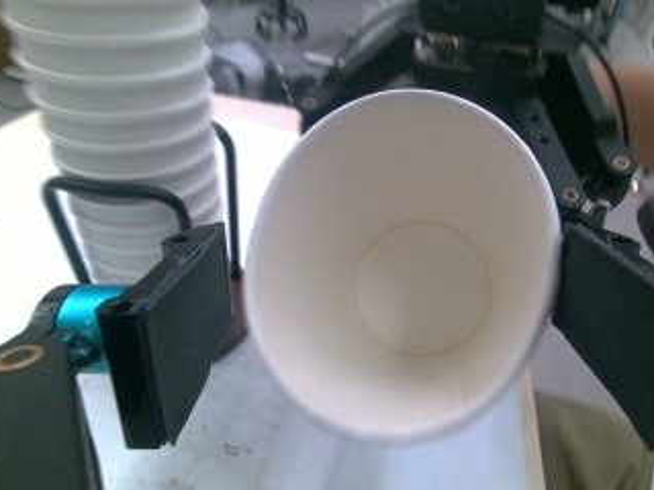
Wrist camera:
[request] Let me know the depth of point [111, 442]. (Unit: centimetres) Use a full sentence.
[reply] Along the camera's viewing axis, point [111, 442] is 24.5 cm out.
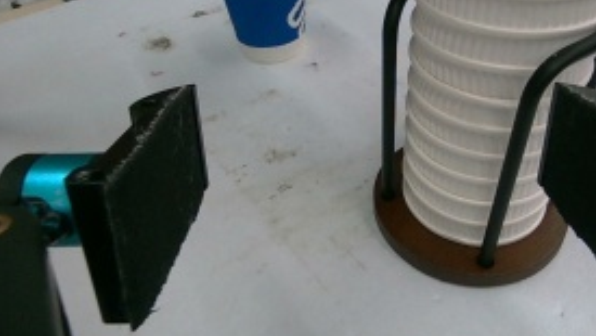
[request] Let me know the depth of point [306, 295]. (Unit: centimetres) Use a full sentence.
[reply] Along the camera's viewing axis, point [306, 295] is 24.0 cm out.
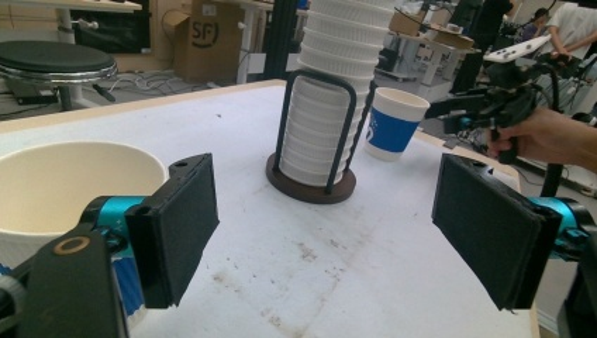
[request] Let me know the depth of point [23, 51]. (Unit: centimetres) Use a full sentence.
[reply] Along the camera's viewing axis, point [23, 51] is 89.8 cm out.
